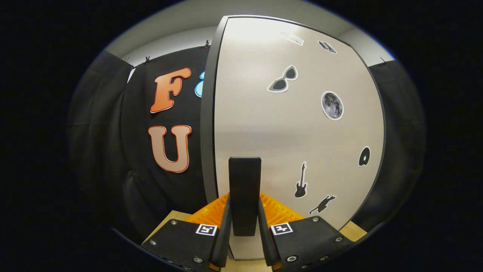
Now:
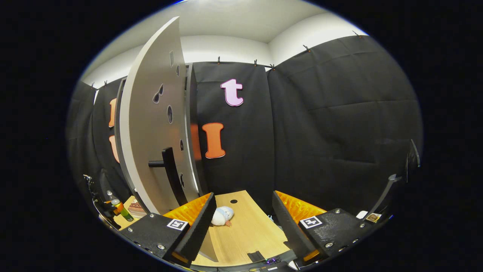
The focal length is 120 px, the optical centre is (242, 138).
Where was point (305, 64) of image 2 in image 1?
[384, 76]
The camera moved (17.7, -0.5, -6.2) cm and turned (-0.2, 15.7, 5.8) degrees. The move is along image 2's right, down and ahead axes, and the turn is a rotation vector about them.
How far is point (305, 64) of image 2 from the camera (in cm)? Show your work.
Match in image 1: (384, 76)
Lens distortion: too large to triangulate
Depth ≈ 25.3 cm
